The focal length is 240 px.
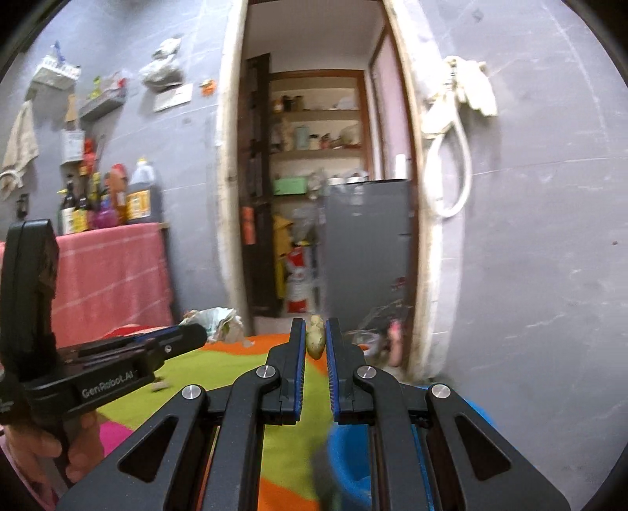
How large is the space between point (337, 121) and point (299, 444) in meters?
2.272

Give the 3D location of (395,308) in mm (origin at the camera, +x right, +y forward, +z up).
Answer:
(407, 1102, -226)

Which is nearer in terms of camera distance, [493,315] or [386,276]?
[493,315]

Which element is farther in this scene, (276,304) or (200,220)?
(276,304)

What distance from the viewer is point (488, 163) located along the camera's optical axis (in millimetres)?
539

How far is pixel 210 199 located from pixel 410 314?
0.893m

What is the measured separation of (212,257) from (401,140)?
4.235ft

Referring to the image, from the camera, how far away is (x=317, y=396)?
11.88 inches

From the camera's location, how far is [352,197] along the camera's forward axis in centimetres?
111.3

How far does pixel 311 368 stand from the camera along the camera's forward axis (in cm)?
34.5

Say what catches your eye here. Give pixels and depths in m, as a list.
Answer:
- pink-covered counter (110, 275): 0.458 m
- small yellowish food scrap (316, 336): 0.115 m

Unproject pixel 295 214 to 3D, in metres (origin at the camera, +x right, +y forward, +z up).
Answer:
(-0.120, 1.809, 0.362)

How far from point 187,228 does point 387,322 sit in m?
0.988

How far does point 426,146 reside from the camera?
720 mm

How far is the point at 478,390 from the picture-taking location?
0.580m

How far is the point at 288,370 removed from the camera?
0.268 feet

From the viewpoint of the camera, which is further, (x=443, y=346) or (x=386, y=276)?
(x=386, y=276)

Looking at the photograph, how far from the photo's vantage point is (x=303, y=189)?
1.860 meters
